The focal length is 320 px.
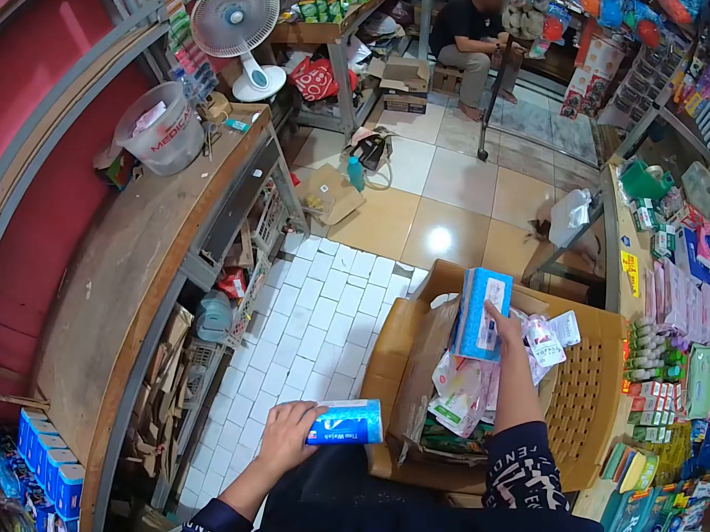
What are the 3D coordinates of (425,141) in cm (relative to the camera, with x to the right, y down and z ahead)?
(41.8, -73.0, 171.9)

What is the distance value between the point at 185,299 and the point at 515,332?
2.899ft

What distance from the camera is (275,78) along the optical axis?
45.51 inches

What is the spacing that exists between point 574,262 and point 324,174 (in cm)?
144.3

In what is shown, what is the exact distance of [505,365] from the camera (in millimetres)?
497

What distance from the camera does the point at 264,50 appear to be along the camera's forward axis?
1241mm

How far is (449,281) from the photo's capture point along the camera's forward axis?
2.674 feet

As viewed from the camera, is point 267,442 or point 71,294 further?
point 71,294

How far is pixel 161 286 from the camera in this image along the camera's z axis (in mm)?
683

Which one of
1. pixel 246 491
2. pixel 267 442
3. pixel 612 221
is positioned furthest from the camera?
pixel 612 221

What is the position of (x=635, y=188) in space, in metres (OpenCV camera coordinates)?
(0.824, -0.223, 0.622)

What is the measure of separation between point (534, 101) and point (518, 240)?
1.248 metres

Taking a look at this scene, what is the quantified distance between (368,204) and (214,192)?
3.158ft

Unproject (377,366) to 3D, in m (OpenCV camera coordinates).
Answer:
(0.070, 0.314, 0.948)

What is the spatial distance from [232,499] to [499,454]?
37.4 centimetres

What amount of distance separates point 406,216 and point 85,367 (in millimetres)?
1536

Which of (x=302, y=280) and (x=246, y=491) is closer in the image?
(x=246, y=491)

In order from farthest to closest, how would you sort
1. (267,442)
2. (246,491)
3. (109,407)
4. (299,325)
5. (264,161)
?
(299,325) > (264,161) > (109,407) > (267,442) > (246,491)

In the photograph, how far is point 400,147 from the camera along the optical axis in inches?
68.37

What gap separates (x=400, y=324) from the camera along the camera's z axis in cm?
97.6

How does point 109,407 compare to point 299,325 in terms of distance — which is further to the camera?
point 299,325

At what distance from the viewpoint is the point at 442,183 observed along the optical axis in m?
1.629

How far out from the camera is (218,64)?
1069 millimetres
